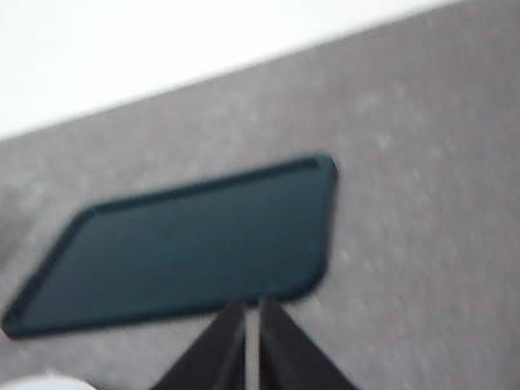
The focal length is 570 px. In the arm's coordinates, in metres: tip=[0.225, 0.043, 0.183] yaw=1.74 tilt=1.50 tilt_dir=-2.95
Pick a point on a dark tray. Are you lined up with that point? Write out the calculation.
Dark tray: at (190, 244)
Going straight down, the gripper lands: below the picture
Offset right in the picture ≈ -0.106 m
Offset up in the picture ≈ 0.287 m
Picture right, in the arm's axes = (cos(yaw), sin(yaw)) = (cos(1.74), sin(1.74)) = (-0.168, 0.986)
Picture up, in the arm's axes = (-sin(yaw), cos(yaw)) = (-0.986, -0.168)
Move = offset right · picture right + offset up · picture up = -0.106 · (-0.168, 0.986) + 0.287 · (-0.986, -0.168) = (-0.265, -0.153) m
Goal = tip + move = (0.225, 0.043) + (-0.265, -0.153) = (-0.040, -0.110) m
Length of the move = √((-0.265)² + (-0.153)²) = 0.306 m
Lined up (within 0.02 m)? 0.306 ≥ 0.02, so no
